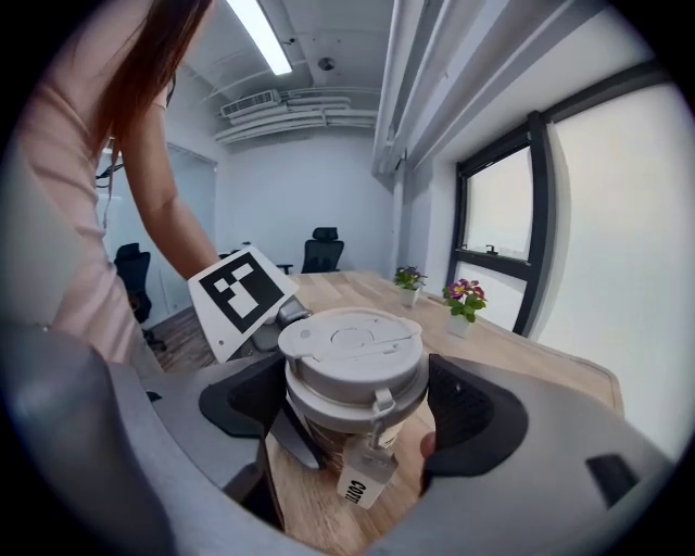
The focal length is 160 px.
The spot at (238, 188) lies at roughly 7.7 feet from the camera.
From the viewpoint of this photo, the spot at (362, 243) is 8.3 feet away.
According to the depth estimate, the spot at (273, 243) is 8.4 feet from the camera.
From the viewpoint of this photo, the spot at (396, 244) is 6.9 feet away.
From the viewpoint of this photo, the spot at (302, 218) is 8.1 feet away.
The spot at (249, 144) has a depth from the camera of 7.1 feet.
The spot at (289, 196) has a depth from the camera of 7.8 feet.
